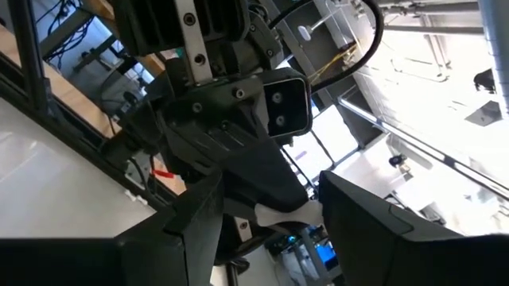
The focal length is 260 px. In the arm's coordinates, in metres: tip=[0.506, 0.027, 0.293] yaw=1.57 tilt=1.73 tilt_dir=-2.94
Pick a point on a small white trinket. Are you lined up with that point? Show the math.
Small white trinket: pixel (280, 214)
Spot straight below the gripper: (278, 185)
Gap right in the image ≈ 0.006 m
Gap up in the image ≈ -0.012 m
Image right, in the arm's axes = (cos(yaw), sin(yaw)) = (cos(1.57), sin(1.57)) = (0.001, 1.000)
Image up, in the arm's axes = (-sin(yaw), cos(yaw)) = (-1.000, 0.001)
Move = gap right × image right + gap up × image up = 0.006 × (0.001, 1.000) + (-0.012) × (-1.000, 0.001) = (0.012, 0.006) m
New position = tip + move = (0.506, 0.027) + (0.012, 0.006) = (0.518, 0.033) m
Length of the move = √(0.012² + 0.006²) = 0.013 m
Lined up (within 0.02 m)? 0.013 < 0.02, so yes
